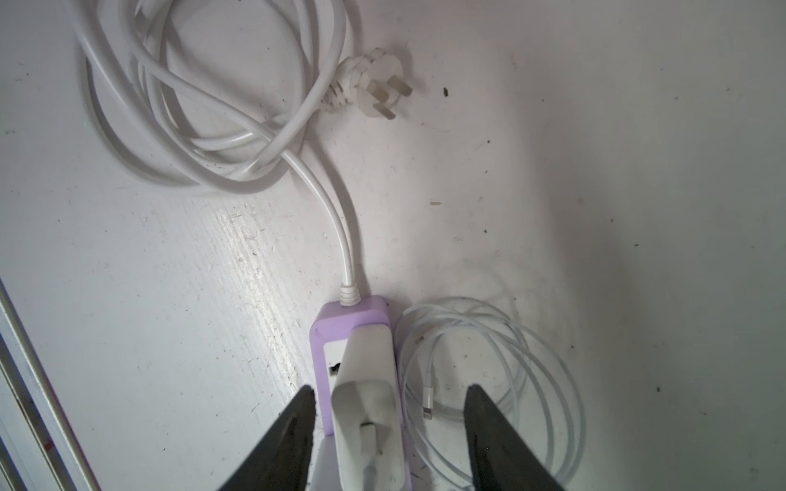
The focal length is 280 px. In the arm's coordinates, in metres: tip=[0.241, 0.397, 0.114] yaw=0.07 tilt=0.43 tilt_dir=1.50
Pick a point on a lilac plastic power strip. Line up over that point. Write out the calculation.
Lilac plastic power strip: at (361, 312)
Spot straight below the gripper: (385, 369)
Error right in the image ≈ -0.013 m
Error up in the image ≈ 0.006 m
Image right, in the arm's axes = (cos(yaw), sin(yaw)) = (cos(0.07), sin(0.07)) = (0.998, 0.070)
Image up, in the arm's axes = (-sin(yaw), cos(yaw)) = (-0.070, 0.998)
Move = error right × image right + error up × image up = -0.013 × (0.998, 0.070) + 0.006 × (-0.070, 0.998) = (-0.013, 0.005) m
Goal = tip + move = (0.241, 0.397) + (-0.013, 0.005) = (0.228, 0.402) m
Length of the move = √((-0.013)² + 0.005²) = 0.014 m
Already lined up (within 0.02 m)? 0.014 < 0.02, so yes
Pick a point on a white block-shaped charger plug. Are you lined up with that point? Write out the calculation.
White block-shaped charger plug: at (369, 383)
Spot straight below the gripper: (385, 369)
Error right in the image ≈ -0.007 m
Error up in the image ≈ -0.003 m
Image right, in the arm's axes = (cos(yaw), sin(yaw)) = (cos(0.07), sin(0.07)) = (0.998, 0.070)
Image up, in the arm's axes = (-sin(yaw), cos(yaw)) = (-0.070, 0.998)
Move = error right × image right + error up × image up = -0.007 × (0.998, 0.070) + (-0.003) × (-0.070, 0.998) = (-0.007, -0.003) m
Goal = tip + move = (0.241, 0.397) + (-0.007, -0.003) = (0.234, 0.394) m
Length of the move = √((-0.007)² + (-0.003)²) = 0.008 m
Lined up (within 0.02 m)? 0.008 < 0.02, so yes
